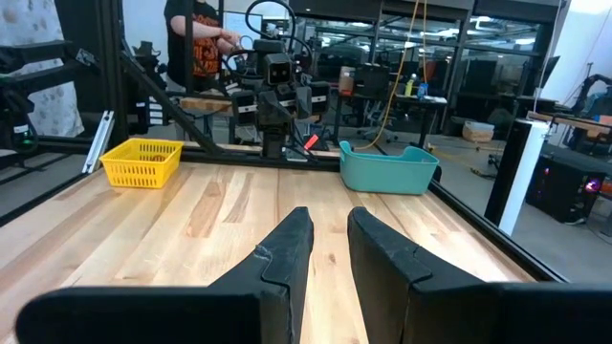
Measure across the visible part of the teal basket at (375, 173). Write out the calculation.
Physical size ~ 19.2 cm
Opposite edges: (340, 165), (433, 173)
Apparent size = sqrt((433 - 340)**2 + (173 - 165)**2) = 93 px
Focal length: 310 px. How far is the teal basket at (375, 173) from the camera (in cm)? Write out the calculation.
Depth = focal length * physical size / apparent size = 310 * 19.2 / 93 = 64.0 cm
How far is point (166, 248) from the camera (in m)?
0.405
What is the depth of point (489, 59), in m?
4.547
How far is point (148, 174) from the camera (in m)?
0.560
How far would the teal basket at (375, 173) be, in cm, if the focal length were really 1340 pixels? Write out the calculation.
Depth = focal length * physical size / apparent size = 1340 * 19.2 / 93 = 276.6 cm
